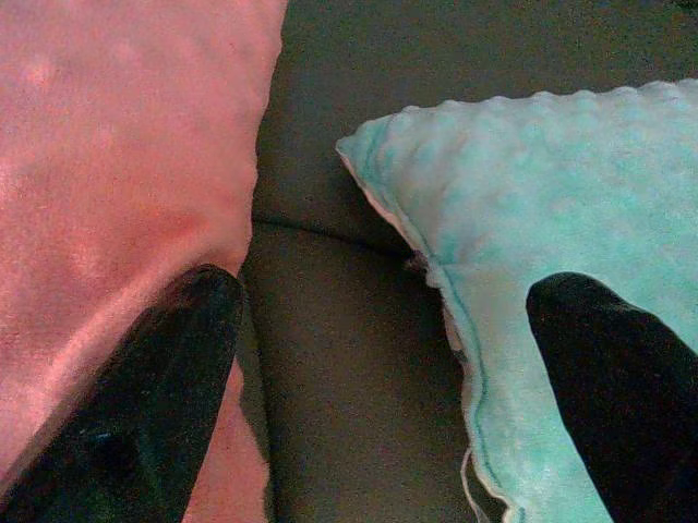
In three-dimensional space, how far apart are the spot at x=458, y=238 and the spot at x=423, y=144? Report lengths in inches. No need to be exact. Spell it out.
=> two inches
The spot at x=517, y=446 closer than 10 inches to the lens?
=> yep
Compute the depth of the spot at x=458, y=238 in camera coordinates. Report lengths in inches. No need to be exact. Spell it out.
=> seven inches
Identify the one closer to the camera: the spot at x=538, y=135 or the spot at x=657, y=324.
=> the spot at x=657, y=324
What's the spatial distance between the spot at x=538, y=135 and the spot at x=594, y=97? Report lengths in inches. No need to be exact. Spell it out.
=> two inches
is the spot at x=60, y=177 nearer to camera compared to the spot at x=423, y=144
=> yep
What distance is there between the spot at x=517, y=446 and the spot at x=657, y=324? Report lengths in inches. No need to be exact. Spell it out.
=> four inches
